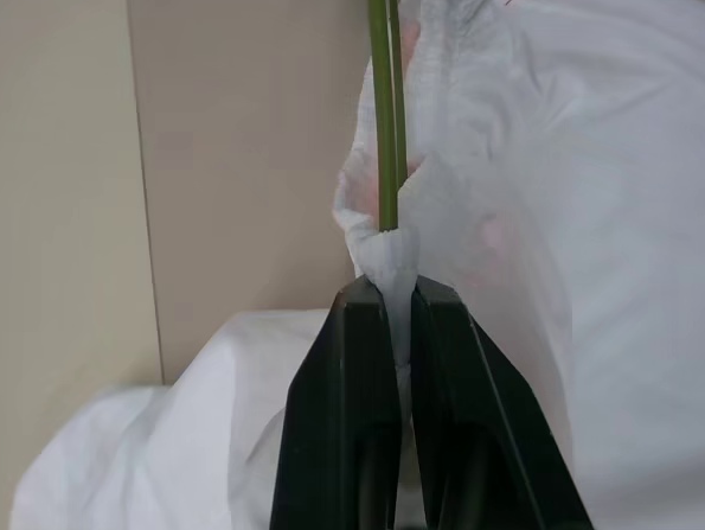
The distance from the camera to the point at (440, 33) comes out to 0.223m.
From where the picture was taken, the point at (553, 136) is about 0.207m away.
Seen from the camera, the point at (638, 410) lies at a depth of 0.177m.
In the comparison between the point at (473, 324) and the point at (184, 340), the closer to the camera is the point at (473, 324).
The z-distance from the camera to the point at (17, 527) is 0.226m.
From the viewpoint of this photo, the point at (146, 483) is 0.196m away.
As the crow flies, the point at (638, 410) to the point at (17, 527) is 0.290m.
